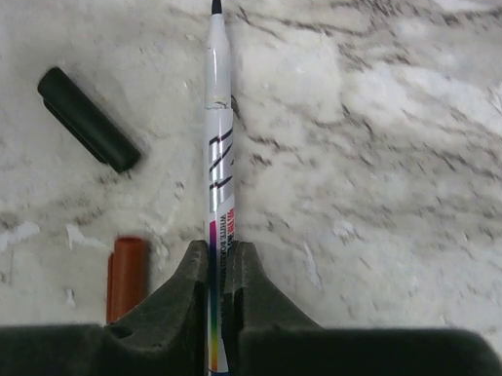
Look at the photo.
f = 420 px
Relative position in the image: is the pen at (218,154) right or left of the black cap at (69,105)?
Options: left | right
right
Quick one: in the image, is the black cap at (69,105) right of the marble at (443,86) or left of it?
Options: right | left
left
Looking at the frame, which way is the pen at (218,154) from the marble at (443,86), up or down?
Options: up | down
down
